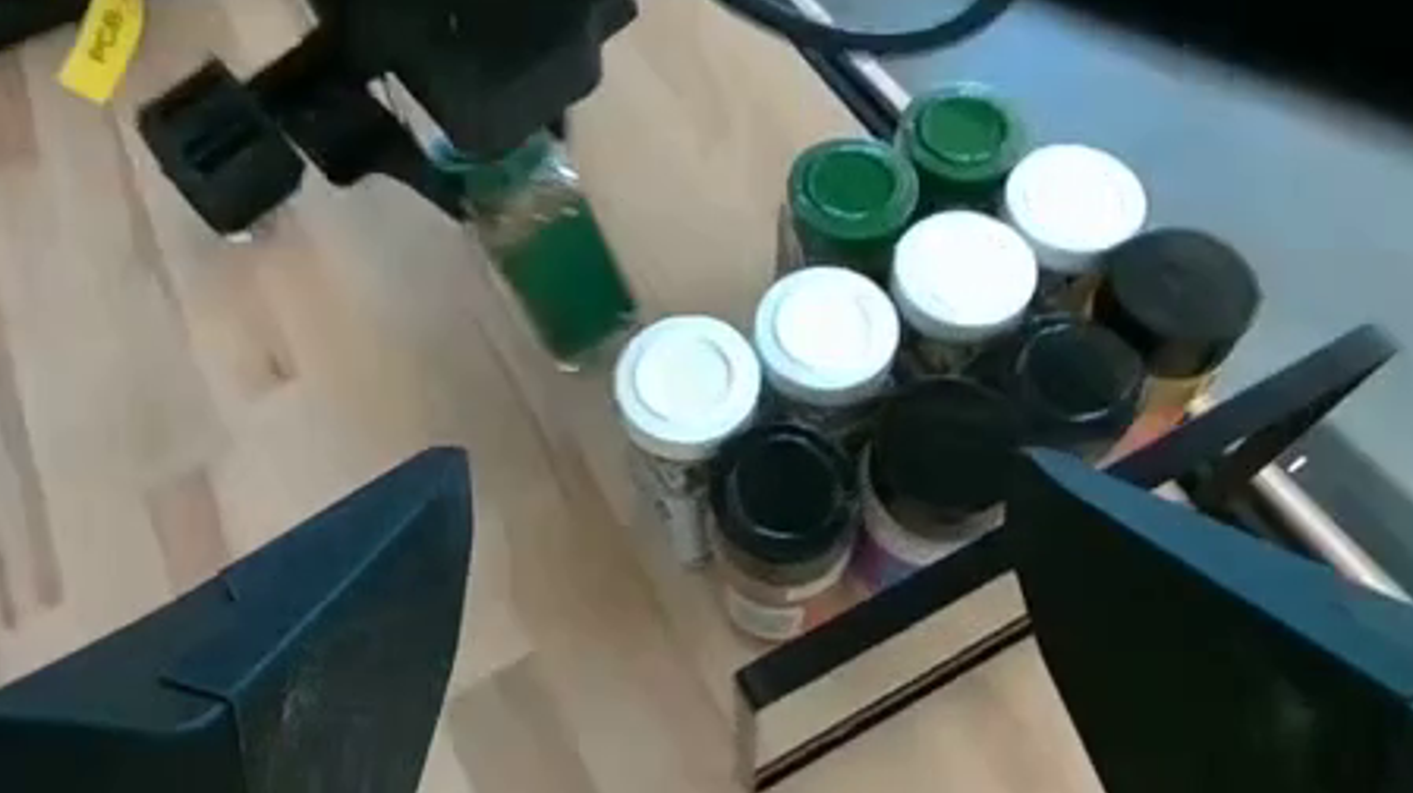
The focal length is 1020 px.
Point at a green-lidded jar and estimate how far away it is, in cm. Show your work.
Position in the image: (851, 190)
Endpoints: (784, 202), (913, 214)
Span in pixels = √((913 − 784)² + (214 − 202)²) = 130 px
Physical span ≈ 4.3 cm
Distance = focal length × physical span ÷ span in pixels = 1020 × 4.3 ÷ 130 = 33.7 cm
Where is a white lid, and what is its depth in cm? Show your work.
Position in the image: (829, 331)
Endpoints: (756, 336), (898, 336)
Span in pixels = 898 − 756 = 142 px
Physical span ≈ 4.4 cm
Distance = focal length × physical span ÷ span in pixels = 1020 × 4.4 ÷ 142 = 31.6 cm
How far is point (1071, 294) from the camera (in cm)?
34.0
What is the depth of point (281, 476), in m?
0.478
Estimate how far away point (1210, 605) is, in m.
0.074
